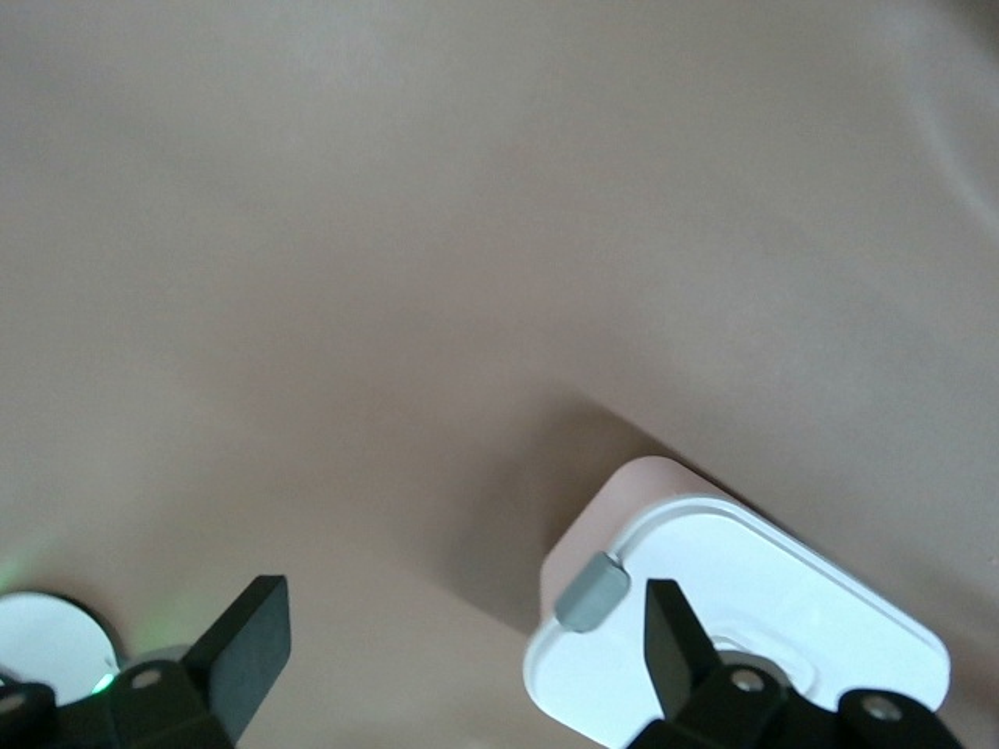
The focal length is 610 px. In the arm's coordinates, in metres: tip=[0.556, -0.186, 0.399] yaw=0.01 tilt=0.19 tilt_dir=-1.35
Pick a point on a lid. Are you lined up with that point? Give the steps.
Lid: at (768, 599)
Spot straight below the gripper: (474, 328)
Gap right in the picture ~ 0.223 m
Gap up in the picture ~ -0.191 m
Picture right, in the arm's axes = (cos(yaw), sin(yaw)) = (cos(0.01), sin(0.01)) = (1.000, 0.010)
Picture up, in the arm's axes = (-sin(yaw), cos(yaw)) = (-0.010, 1.000)
Move = gap right * picture right + gap up * picture up = 0.223 * (1.000, 0.010) + (-0.191) * (-0.010, 1.000) = (0.225, -0.189) m
Goal = tip + move = (0.556, -0.186) + (0.225, -0.189) = (0.781, -0.375) m
Length of the move = sqrt(0.225**2 + (-0.189)**2) = 0.294 m
Lined up (within 0.02 m)? 0.294 >= 0.02, so no
